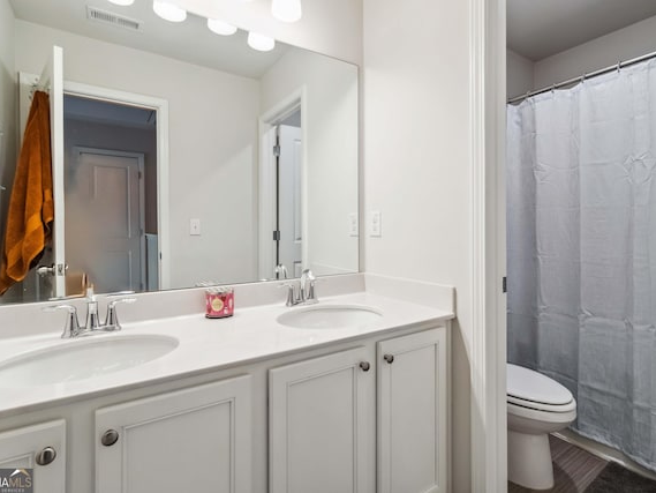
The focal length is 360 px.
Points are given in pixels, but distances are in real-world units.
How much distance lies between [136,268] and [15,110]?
0.59 meters

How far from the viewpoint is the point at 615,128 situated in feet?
5.76

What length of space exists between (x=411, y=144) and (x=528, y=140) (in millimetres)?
1096

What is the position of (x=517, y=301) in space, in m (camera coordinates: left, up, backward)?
(-1.17, -0.34, -2.21)

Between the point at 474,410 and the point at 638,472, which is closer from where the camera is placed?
the point at 474,410

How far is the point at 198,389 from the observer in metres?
0.82

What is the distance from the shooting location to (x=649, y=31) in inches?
82.4

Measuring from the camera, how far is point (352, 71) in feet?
5.76

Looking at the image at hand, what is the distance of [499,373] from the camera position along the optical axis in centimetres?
126

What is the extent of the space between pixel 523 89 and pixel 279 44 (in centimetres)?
196

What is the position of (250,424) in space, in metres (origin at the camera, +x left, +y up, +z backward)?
(0.19, -0.44, -0.89)

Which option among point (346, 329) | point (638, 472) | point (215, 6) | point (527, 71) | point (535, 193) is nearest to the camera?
point (346, 329)

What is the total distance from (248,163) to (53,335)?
0.92 m

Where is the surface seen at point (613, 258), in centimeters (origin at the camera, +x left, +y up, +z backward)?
(-141, -6, -176)

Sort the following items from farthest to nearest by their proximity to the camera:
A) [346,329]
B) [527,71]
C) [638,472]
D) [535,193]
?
[527,71] > [535,193] > [638,472] > [346,329]

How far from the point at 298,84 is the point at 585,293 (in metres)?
1.80

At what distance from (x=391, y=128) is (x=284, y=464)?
134cm

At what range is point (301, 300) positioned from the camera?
1.53 meters

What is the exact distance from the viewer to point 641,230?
165 cm

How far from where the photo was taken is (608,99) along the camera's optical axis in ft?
5.86

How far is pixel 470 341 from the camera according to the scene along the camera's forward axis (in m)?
1.27

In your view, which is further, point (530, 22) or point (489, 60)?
point (530, 22)

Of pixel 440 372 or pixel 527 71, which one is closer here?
pixel 440 372
